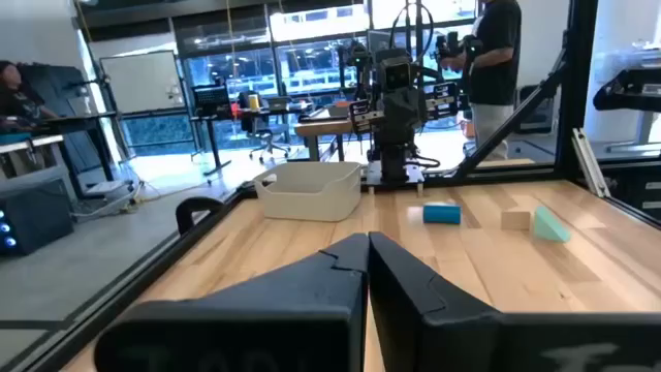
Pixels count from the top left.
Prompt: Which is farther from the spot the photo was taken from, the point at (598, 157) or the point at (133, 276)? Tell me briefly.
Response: The point at (598, 157), it's more distant.

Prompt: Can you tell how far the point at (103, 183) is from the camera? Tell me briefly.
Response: Depth: 12.9 ft.

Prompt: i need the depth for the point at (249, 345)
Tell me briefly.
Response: 0.1 ft.

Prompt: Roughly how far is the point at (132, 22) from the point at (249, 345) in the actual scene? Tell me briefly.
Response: Around 17.3 ft, point to point.

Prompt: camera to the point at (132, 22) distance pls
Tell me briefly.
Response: About 13.7 ft.

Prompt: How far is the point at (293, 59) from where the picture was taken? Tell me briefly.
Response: Depth: 14.0 ft.

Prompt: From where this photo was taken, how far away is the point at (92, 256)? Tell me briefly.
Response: 8.3 ft, roughly.

